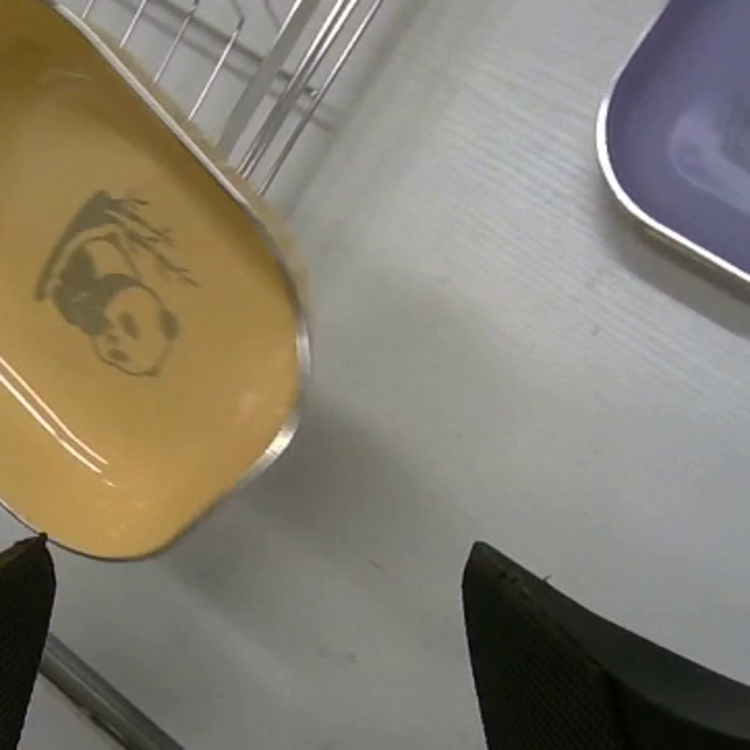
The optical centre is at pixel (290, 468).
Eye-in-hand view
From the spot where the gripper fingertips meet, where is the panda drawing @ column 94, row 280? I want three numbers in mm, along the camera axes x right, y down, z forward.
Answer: (-55, -75, 105)
